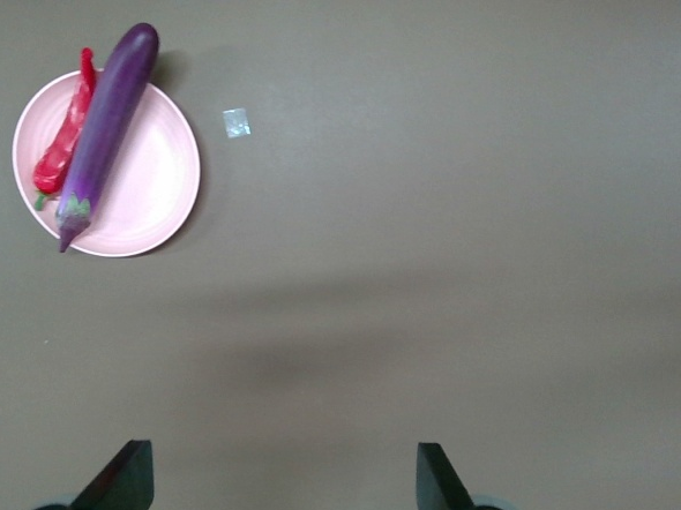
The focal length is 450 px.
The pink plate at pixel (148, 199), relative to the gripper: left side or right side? left
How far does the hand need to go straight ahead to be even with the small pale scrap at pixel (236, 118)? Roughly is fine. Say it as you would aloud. thirty-six centimetres
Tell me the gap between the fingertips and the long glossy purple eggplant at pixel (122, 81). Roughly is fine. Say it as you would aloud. forty-two centimetres
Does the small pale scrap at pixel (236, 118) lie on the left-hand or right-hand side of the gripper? left
